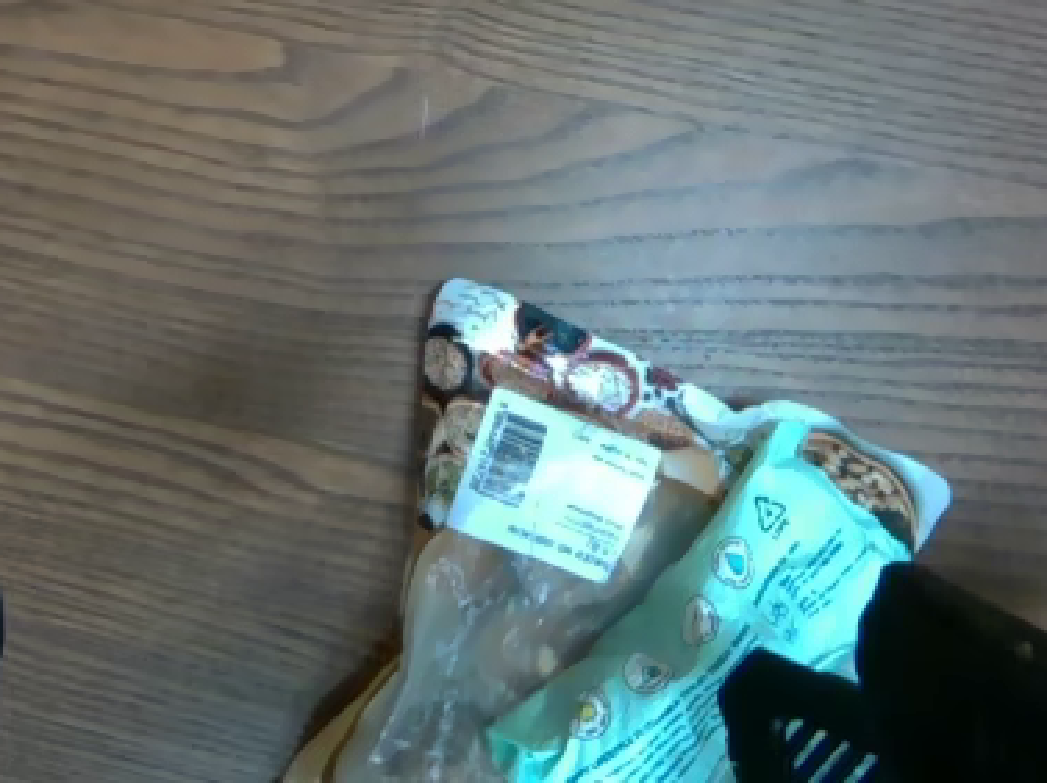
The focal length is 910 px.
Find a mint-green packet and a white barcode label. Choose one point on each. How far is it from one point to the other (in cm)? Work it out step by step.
Mint-green packet: pixel (767, 587), depth ≈ 22.8 cm
White barcode label: pixel (559, 476), depth ≈ 24.0 cm
Offset across the image ≈ 5.7 cm
Depth offset = 24.0 − 22.8 = 1.2 cm
Distance = √(offset across the image² + depth offset²) = √(5.7² + 1.2²) = 5.8 cm
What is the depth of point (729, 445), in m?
0.25
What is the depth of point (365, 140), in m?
0.28
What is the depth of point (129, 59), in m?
0.29
